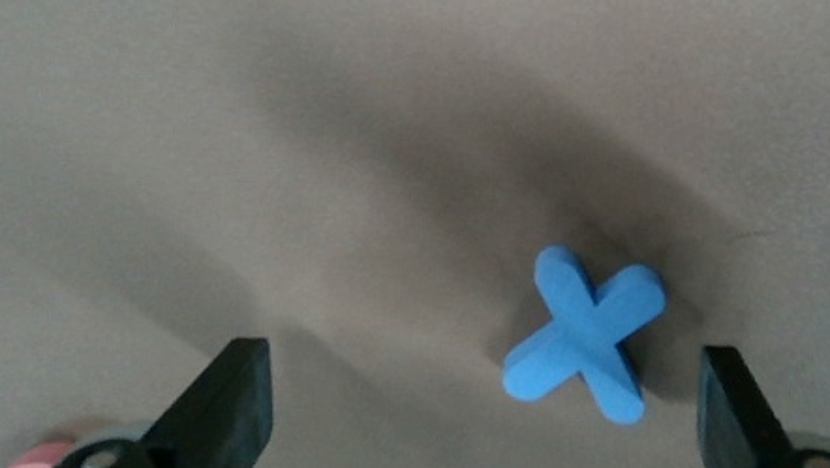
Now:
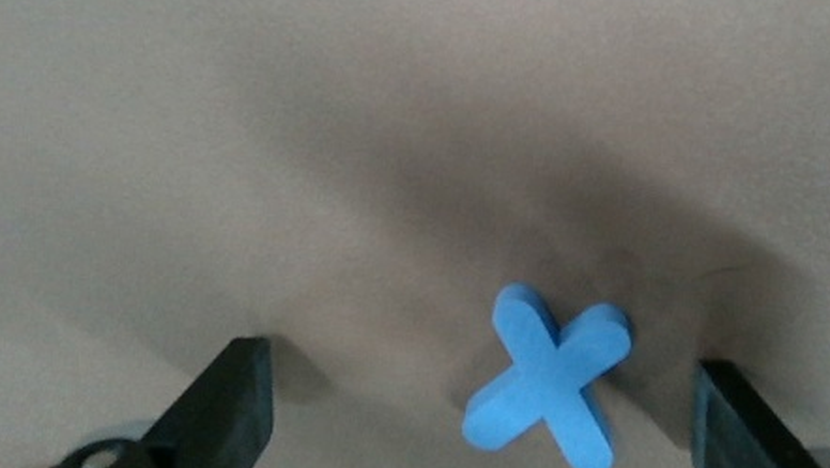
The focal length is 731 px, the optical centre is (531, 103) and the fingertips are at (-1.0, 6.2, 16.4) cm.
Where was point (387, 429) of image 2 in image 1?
[428, 383]
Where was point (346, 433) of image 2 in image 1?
[386, 387]
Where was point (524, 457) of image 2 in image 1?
[561, 407]
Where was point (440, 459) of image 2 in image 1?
[479, 410]
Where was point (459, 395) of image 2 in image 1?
[498, 350]
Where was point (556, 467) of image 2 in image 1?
[590, 416]
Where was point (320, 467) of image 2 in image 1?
[361, 418]
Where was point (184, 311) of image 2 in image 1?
[194, 284]
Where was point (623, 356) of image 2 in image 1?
[658, 313]
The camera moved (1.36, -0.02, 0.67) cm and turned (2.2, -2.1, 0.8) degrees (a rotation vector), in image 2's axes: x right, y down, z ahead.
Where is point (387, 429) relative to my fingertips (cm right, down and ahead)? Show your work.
Same point in image 1: (428, 383)
Lens distortion: small
With the camera's turn undone = (428, 383) rotated by (-2.2, 2.1, -0.8) degrees = (458, 416)
Shift in x = 458 - 387 = 71 px
Pixels from centre = 458 - 531 = -73 px
Depth = (focal length * move right - pixels from centre * move ahead) / shift = (731 * 1.36 - (-73) * 0.67) / 71 = (994.16 - (-48.91)) / 71 = 1043.07 / 71 = 14.7 cm
Right of the camera = (x - centre x) * depth / focal length = (387 - 531) * 14.7 / 731 = -2.9 cm
Down from the camera = (y - centre y) * depth / focal length = (429 - 103) * 14.7 / 731 = 6.6 cm
Offset = (right, down, depth) - fingertips = (-2.9, 6.6, 14.7) - (-1.0, 6.2, 16.4) = (-1.9, 0.4, -1.7) cm
Is that point where the fingertips would close? yes
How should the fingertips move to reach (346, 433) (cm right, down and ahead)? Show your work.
Same point in image 1: (386, 387)
Lens distortion: small
With the camera's turn undone = (386, 387) rotated by (-2.2, 2.1, -0.8) degrees = (416, 420)
Shift in x = 416 - 346 = 70 px
Pixels from centre = 416 - 531 = -115 px
Depth = (focal length * move right - pixels from centre * move ahead) / shift = (731 * 1.36 - (-115) * 0.67) / 70 = (994.16 - (-77.05)) / 70 = 1071.21 / 70 = 15.3 cm
Right of the camera = (x - centre x) * depth / focal length = (346 - 531) * 15.3 / 731 = -3.9 cm
Down from the camera = (y - centre y) * depth / focal length = (433 - 103) * 15.3 / 731 = 6.9 cm
Offset = (right, down, depth) - fingertips = (-3.9, 6.9, 15.3) - (-1.0, 6.2, 16.4) = (-2.9, 0.7, -1.1) cm
Is that point where the fingertips would close? maybe
